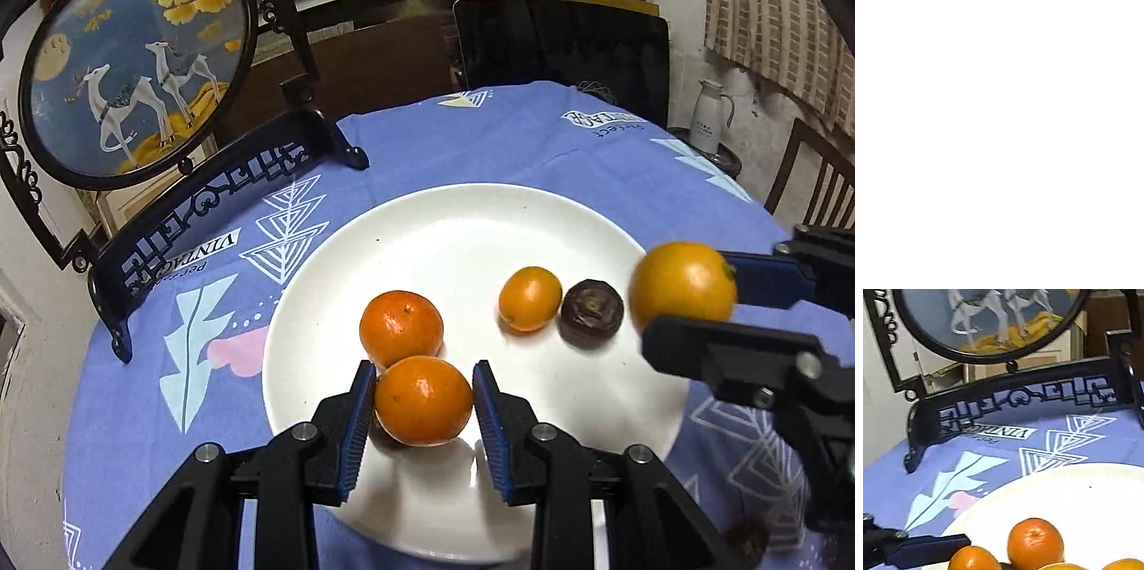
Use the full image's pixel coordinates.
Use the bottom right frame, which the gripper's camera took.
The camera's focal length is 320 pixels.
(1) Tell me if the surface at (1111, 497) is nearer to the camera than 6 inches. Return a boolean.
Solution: false
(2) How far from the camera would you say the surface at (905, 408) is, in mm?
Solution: 1511 millimetres
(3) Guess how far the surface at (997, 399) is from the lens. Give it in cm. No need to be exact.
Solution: 53 centimetres
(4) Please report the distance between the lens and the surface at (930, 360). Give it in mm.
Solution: 1560 millimetres
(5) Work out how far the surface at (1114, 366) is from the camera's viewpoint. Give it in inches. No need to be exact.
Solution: 19 inches
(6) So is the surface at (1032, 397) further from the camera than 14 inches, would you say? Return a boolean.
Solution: true
